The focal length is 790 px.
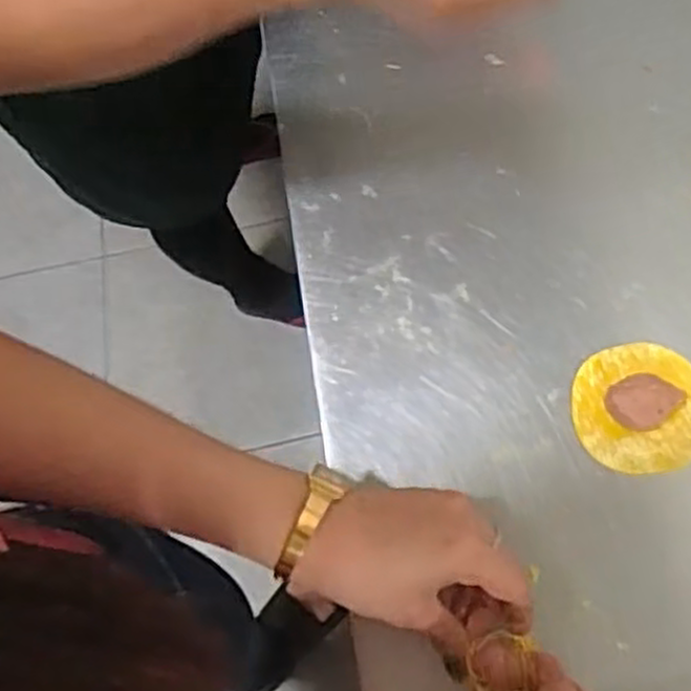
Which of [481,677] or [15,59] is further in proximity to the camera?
[481,677]

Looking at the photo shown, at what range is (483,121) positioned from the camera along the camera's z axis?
0.566 m

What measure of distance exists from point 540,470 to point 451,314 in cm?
11.4

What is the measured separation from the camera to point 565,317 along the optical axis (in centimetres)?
50.7

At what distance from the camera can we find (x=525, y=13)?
55.7cm

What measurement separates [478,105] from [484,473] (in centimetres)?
27.0

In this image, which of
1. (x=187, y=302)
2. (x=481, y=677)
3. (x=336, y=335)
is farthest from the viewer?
(x=187, y=302)

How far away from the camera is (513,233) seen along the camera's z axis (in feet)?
1.750

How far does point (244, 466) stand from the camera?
1.376 feet

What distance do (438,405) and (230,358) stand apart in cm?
91.6

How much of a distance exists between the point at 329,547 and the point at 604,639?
0.567ft

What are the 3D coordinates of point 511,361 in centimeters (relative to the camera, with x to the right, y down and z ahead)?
(10.8, 0.9, 50.8)

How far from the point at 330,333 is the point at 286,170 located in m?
0.130

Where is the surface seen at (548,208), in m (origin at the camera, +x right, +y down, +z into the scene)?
(0.142, -0.095, 0.530)

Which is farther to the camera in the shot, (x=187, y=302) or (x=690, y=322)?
(x=187, y=302)

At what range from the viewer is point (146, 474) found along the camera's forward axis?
0.398 metres

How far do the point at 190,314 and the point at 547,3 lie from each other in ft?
3.193

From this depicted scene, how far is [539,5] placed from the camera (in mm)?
552

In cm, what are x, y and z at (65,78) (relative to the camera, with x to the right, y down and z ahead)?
(-13.7, -13.4, 39.7)

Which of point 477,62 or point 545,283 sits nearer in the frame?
point 545,283

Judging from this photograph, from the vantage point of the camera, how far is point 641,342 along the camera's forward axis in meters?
0.497

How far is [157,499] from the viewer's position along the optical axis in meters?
0.401

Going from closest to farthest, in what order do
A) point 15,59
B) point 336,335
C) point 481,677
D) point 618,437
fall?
point 15,59, point 481,677, point 618,437, point 336,335
